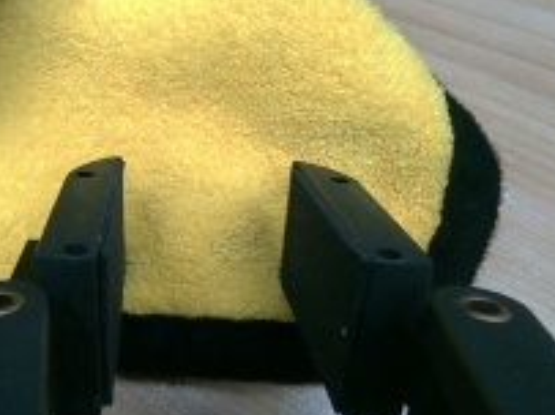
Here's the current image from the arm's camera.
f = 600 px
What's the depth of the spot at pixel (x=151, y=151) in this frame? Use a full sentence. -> The z-distance from the camera to the spot at pixel (x=151, y=151) is 10.3 cm.
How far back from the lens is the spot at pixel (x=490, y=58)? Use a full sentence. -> The z-distance from the camera to the spot at pixel (x=490, y=58) is 15.9 cm.
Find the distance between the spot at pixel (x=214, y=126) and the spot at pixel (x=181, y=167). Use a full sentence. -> The segment joining the spot at pixel (x=214, y=126) and the spot at pixel (x=181, y=167) has a length of 1.0 cm.
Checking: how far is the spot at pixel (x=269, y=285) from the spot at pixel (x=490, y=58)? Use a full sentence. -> The distance from the spot at pixel (x=269, y=285) to the spot at pixel (x=490, y=58) is 9.5 cm.
